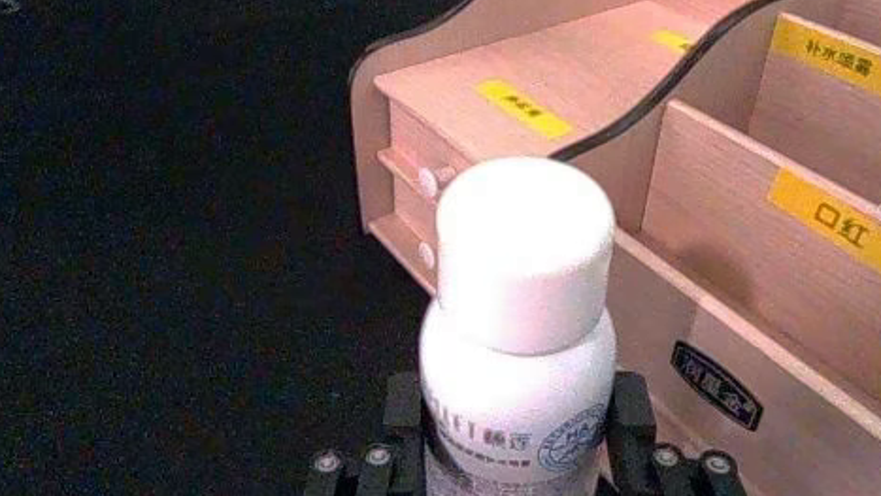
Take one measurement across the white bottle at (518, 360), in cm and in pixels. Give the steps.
Real span ≈ 3.7 cm
Endpoints: (419, 360), (614, 360)
Span in pixels = 614 − 419 = 195 px
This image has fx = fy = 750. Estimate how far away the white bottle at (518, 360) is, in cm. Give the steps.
Distance from the camera = focal length × real span / span in pixels = 750 × 3.7 / 195 = 14.2 cm
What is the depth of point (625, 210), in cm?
28.6
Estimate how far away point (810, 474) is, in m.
0.189
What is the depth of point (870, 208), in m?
0.215
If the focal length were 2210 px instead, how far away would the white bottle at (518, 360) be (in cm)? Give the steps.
Distance from the camera = focal length × real span / span in pixels = 2210 × 3.7 / 195 = 41.9 cm
